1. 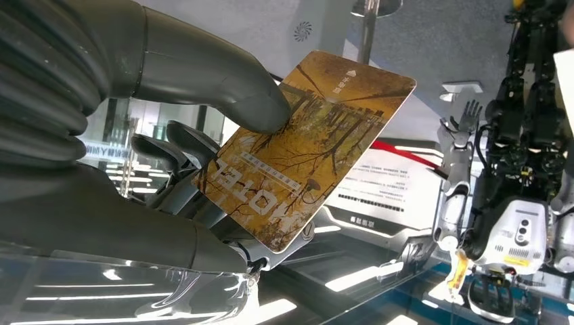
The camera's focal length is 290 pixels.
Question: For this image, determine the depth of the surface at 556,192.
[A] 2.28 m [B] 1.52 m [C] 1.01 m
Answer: B

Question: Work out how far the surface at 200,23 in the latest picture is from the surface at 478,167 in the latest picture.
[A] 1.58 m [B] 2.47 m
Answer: B

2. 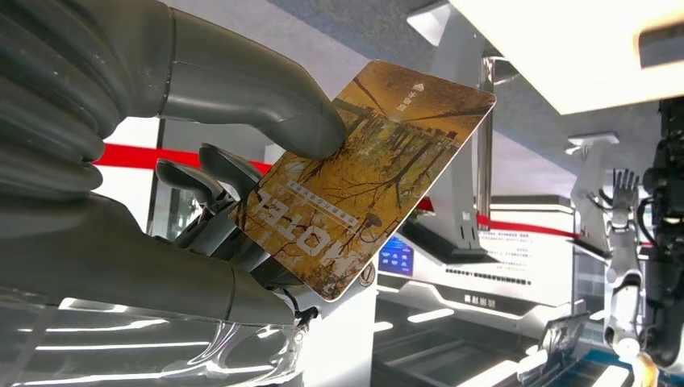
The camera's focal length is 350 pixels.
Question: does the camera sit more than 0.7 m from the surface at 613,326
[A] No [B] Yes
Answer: B

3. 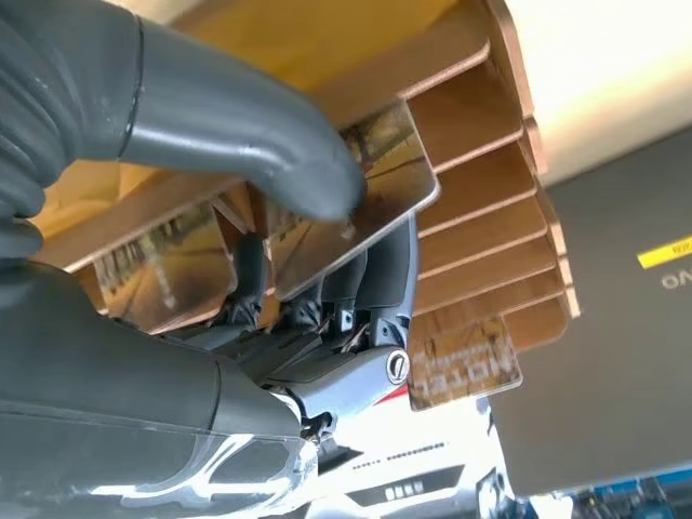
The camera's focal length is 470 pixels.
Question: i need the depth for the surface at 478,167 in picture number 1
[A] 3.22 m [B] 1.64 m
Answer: B

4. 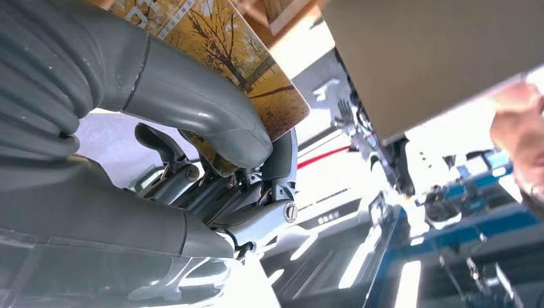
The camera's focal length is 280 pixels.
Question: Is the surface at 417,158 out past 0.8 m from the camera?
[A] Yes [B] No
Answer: A

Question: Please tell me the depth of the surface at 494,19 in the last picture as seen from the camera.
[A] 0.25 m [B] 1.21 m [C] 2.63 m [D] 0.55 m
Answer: A

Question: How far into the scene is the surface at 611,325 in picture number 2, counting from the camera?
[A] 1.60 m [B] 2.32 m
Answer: A

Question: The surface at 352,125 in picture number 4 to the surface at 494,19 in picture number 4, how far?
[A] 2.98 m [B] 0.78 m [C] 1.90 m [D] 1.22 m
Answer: C

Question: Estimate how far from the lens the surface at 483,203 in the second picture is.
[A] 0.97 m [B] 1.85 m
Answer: B

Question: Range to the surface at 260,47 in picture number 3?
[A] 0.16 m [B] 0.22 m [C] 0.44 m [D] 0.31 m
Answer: A

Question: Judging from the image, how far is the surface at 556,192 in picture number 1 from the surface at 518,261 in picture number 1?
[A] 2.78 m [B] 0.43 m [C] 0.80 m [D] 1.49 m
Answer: B

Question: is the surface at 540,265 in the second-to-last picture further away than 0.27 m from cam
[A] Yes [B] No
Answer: B

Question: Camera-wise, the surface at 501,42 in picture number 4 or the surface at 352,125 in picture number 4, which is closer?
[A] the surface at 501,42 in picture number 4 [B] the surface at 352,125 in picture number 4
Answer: A

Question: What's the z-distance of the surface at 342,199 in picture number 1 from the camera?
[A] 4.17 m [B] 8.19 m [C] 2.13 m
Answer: B

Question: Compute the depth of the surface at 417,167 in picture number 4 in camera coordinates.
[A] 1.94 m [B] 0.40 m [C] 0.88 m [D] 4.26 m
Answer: A

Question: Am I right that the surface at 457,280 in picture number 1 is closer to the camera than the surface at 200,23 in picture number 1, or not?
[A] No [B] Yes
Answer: B

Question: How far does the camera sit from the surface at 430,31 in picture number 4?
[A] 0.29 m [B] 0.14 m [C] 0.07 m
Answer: A

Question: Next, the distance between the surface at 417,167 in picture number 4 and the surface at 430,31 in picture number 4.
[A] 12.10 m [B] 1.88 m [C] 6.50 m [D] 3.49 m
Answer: B

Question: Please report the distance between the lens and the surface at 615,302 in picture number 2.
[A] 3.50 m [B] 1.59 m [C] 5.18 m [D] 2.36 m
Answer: B

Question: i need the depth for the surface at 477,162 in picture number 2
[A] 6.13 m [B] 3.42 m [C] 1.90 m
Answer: C

